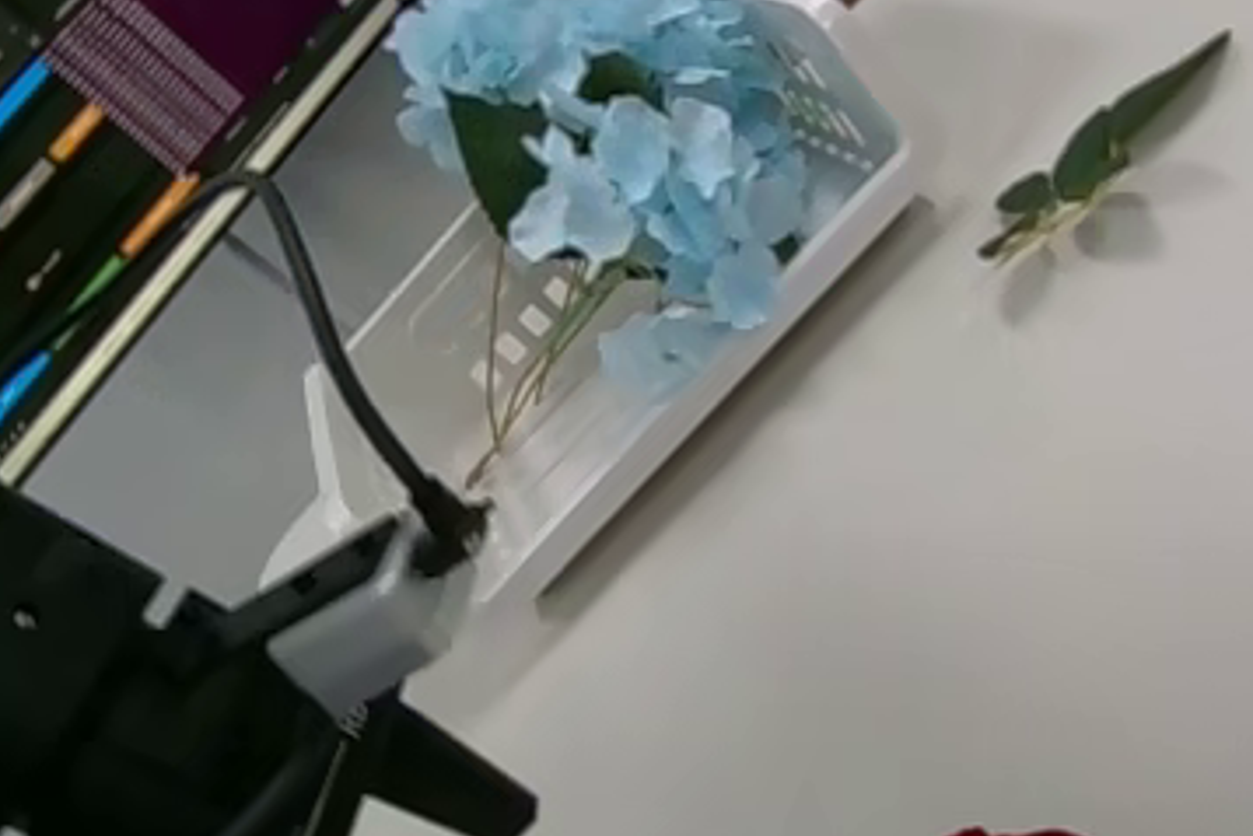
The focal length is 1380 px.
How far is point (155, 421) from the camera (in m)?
2.468
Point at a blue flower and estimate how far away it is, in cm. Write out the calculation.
Position in the image: (586, 211)
Edges: (537, 193), (634, 224)
Apparent size = sqrt((634 - 537)^2 + (224 - 193)^2) = 102 px
Real size: about 5.0 cm
Depth = focal length * real size / apparent size = 1380 * 5.0 / 102 = 67.6 cm
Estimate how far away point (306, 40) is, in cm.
204.0
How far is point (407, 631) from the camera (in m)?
0.317
